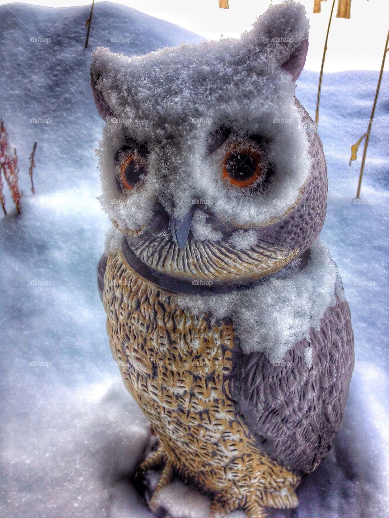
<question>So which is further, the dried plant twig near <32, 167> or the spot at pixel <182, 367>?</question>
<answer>dried plant twig near <32, 167></answer>
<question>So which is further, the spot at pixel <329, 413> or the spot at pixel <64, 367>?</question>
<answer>spot at pixel <64, 367></answer>
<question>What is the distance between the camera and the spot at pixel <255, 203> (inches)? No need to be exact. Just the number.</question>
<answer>18</answer>
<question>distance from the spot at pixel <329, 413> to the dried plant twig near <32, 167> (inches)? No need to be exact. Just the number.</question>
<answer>21</answer>
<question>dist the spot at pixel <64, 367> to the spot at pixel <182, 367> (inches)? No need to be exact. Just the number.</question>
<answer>11</answer>
